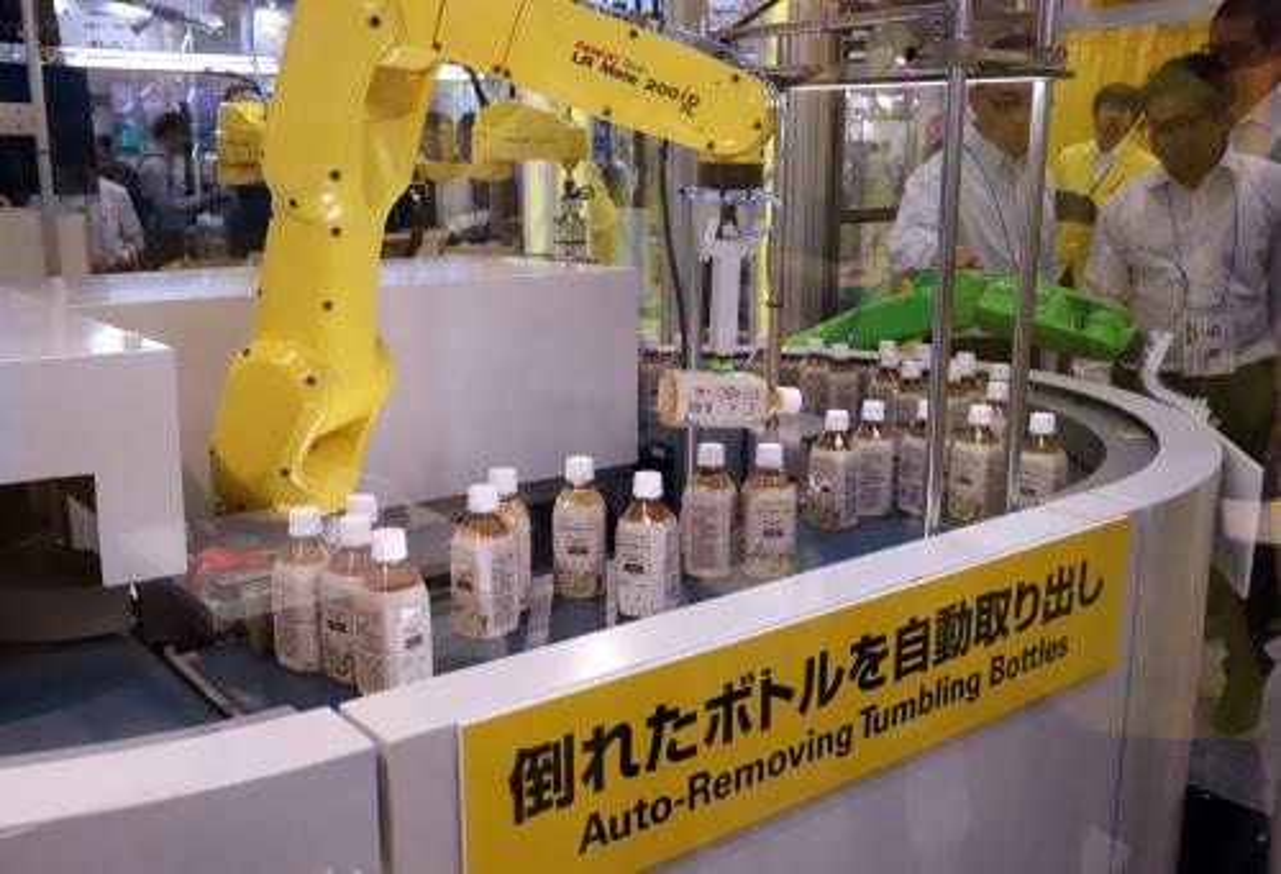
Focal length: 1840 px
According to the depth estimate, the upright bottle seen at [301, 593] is 5.9 ft from the camera.
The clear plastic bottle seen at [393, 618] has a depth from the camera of 5.6 ft.
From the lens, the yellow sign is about 5.5 ft away.
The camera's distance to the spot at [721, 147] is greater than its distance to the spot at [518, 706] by 1.3 ft.
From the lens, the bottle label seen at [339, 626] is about 5.8 ft away.
